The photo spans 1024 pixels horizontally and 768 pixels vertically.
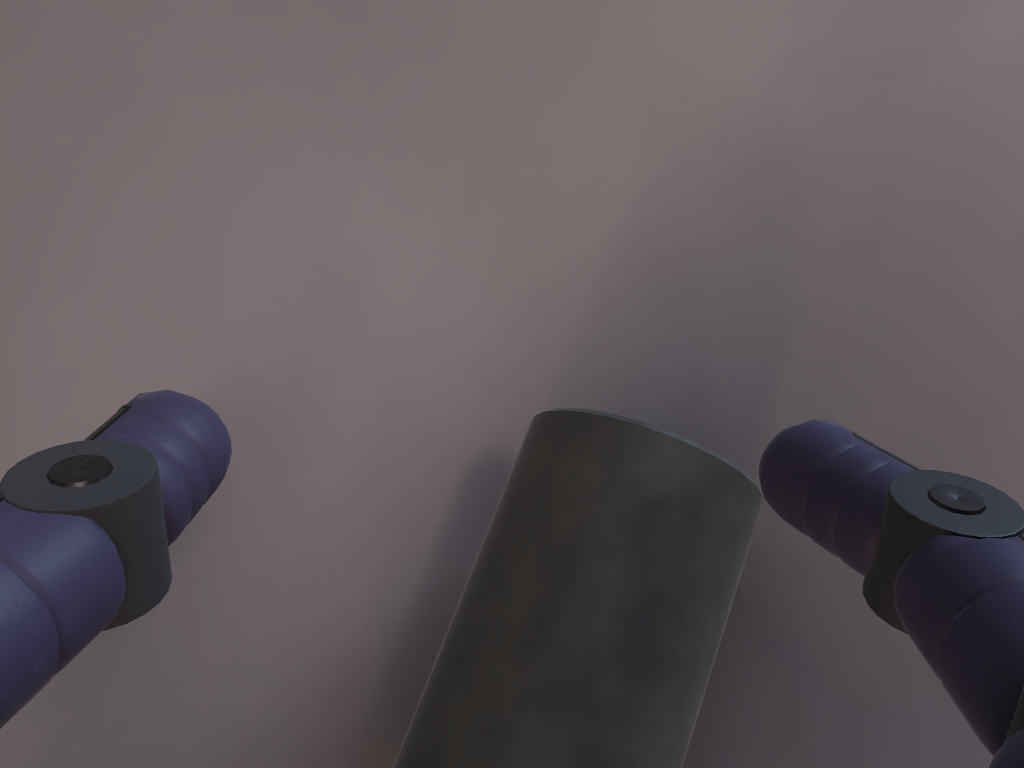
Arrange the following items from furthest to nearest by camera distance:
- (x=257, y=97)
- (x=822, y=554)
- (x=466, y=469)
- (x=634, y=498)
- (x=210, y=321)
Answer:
(x=257, y=97), (x=210, y=321), (x=466, y=469), (x=822, y=554), (x=634, y=498)

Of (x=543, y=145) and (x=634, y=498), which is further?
(x=543, y=145)

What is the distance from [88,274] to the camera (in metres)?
0.276

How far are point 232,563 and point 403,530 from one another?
45mm

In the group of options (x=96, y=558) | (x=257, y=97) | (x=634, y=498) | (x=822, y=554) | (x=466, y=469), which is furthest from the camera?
(x=257, y=97)

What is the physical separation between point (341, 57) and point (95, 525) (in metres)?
0.225

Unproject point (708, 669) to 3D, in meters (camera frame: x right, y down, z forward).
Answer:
(0.038, 0.055, 0.177)

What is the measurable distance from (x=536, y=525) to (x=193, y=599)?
0.107 metres

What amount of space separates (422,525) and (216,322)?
88 mm

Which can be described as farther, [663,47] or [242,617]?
[663,47]

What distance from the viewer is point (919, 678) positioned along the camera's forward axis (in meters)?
0.201

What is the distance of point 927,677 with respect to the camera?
0.658 ft

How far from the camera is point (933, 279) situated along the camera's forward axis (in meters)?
0.234

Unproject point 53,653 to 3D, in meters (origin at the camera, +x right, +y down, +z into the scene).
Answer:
(-0.047, 0.028, 0.094)

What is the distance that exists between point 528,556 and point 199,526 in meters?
0.108

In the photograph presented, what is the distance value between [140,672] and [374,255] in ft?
0.414

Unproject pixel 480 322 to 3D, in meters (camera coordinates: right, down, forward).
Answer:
(-0.009, -0.017, 0.249)

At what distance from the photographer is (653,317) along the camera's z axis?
242 millimetres

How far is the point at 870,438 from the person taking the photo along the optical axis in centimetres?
22.2

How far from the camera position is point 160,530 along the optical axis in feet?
0.369

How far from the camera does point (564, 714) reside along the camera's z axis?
0.160 meters

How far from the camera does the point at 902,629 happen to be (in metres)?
0.115

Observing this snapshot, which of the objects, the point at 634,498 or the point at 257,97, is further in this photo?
the point at 257,97
